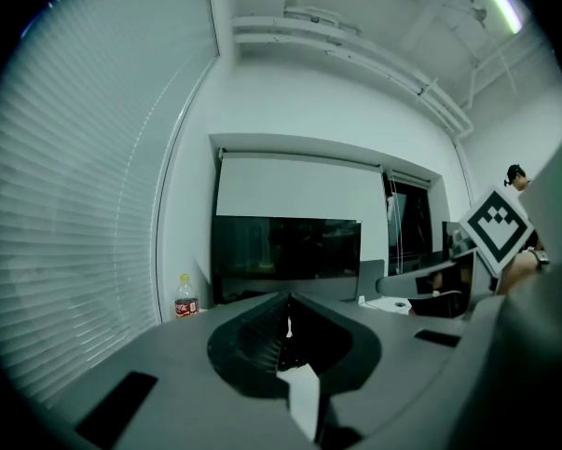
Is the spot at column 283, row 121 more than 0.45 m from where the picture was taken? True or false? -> True
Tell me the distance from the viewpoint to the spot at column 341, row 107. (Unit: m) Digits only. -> 0.865
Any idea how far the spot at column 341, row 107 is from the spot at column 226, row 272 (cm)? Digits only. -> 136.6
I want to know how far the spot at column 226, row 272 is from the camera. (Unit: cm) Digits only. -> 52.8
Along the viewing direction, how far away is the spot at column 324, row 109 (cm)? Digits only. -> 84.7
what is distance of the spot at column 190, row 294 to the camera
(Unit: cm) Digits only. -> 39.9
